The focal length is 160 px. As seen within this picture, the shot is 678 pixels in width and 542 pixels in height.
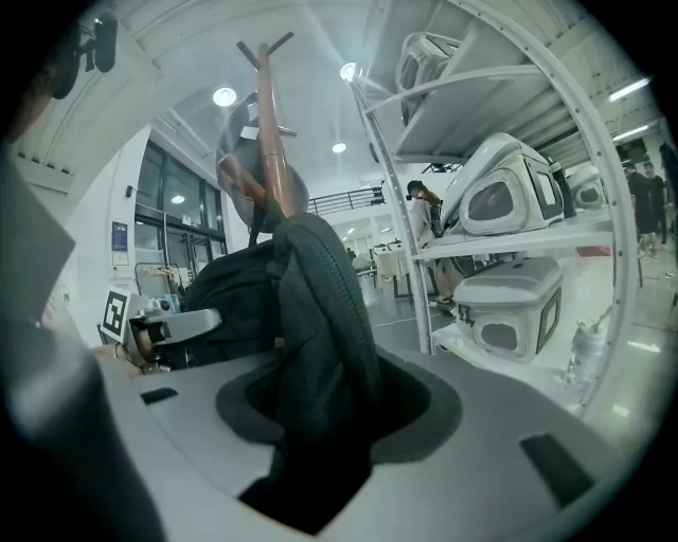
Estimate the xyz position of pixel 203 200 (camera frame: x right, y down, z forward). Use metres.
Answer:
(-4.266, -2.150, 3.983)

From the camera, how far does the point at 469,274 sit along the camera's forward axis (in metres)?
0.512

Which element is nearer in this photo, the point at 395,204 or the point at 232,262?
the point at 232,262

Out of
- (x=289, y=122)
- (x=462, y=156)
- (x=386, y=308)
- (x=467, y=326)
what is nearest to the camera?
(x=467, y=326)

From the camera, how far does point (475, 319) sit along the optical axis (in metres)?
0.422

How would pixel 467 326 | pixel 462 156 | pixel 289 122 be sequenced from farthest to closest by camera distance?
1. pixel 289 122
2. pixel 462 156
3. pixel 467 326

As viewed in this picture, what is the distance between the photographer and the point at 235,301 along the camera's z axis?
16.4 centimetres

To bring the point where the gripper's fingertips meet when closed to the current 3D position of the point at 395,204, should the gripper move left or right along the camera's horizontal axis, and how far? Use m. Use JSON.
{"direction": "right", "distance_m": 0.229}

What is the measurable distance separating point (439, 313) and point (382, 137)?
1.680m

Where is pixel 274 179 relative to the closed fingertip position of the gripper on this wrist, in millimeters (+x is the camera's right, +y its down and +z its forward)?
(-76, -170, 81)

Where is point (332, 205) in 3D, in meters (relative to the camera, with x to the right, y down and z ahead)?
(-0.204, -2.208, 5.454)

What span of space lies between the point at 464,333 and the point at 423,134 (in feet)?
2.505

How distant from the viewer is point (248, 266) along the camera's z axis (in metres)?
0.170

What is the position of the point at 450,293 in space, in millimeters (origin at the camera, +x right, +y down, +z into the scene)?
(1364, 313, 1684)

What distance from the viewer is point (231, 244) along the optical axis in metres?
4.967

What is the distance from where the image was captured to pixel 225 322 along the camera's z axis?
0.160 meters

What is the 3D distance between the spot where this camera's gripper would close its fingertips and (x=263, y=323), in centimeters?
9.6

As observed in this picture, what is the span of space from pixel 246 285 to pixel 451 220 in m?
0.555

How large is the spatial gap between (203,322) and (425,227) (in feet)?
6.201

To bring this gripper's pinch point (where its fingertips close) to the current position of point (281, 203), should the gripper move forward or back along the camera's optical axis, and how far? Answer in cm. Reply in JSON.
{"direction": "forward", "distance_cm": 7.0}

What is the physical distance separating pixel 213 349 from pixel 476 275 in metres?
0.724

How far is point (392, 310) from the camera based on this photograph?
201.9 cm

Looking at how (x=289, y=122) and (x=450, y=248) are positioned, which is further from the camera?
(x=289, y=122)

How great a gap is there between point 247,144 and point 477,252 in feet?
1.657

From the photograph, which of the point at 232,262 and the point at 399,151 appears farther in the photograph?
the point at 399,151

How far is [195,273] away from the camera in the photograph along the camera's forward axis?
330.9 centimetres

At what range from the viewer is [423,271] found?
572 mm
